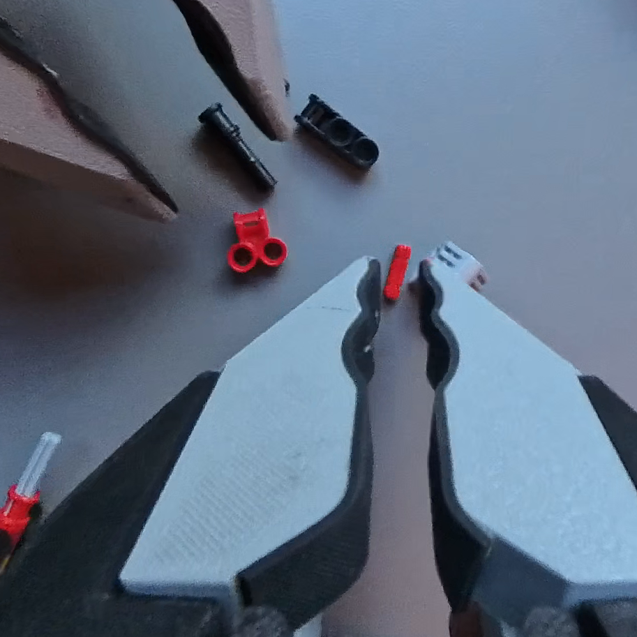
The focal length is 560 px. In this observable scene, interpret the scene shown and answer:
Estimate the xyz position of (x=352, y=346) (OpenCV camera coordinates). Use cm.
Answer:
(0.8, 0.5, 10.6)

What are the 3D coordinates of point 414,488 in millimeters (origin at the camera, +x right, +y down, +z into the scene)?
(31, 52, 169)

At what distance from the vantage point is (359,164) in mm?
148

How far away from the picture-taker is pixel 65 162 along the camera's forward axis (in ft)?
0.35

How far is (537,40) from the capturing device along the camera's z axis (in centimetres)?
15.0

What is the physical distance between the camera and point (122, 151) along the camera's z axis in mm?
111

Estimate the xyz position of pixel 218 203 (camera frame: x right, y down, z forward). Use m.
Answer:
(-0.025, -0.031, 0.156)

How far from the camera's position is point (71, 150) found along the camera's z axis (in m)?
0.10

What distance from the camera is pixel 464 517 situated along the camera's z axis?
2.71 inches

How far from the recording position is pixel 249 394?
93mm

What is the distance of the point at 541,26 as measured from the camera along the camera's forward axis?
0.491 ft

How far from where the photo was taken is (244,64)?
109 millimetres
